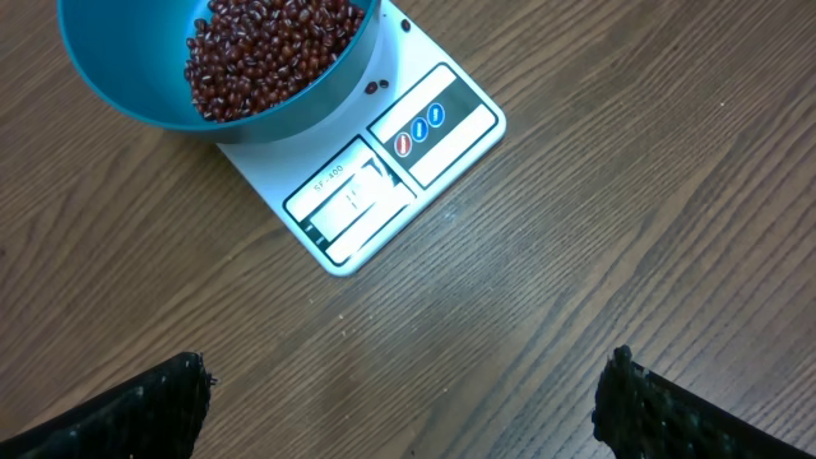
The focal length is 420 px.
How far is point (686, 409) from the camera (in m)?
0.068
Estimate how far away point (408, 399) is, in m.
0.257
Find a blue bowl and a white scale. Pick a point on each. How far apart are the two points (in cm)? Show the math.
Blue bowl: pixel (123, 36), depth ≈ 23.3 cm
White scale: pixel (349, 177), depth ≈ 26.5 cm
Offset across the image ≈ 14.7 cm
Depth offset = 26.5 - 23.3 = 3.2 cm
Straight-line distance = √(offset across the image² + depth offset²) = √(14.7² + 3.2²) = 15.0 cm
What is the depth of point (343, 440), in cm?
25.7
